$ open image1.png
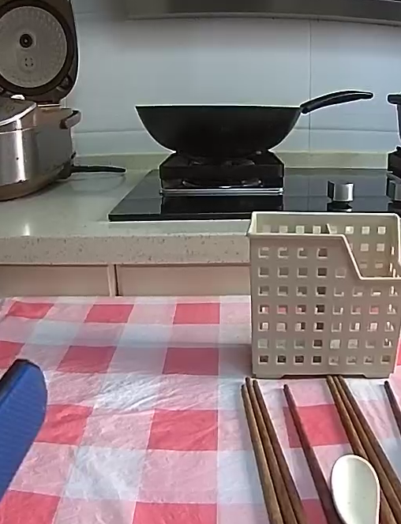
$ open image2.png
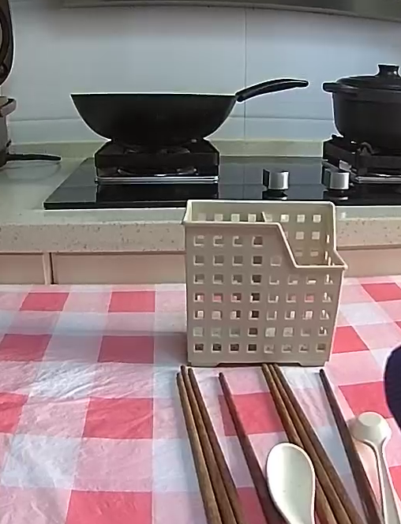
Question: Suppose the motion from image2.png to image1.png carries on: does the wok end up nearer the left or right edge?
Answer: right

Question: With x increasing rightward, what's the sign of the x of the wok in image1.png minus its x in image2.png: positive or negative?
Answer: positive

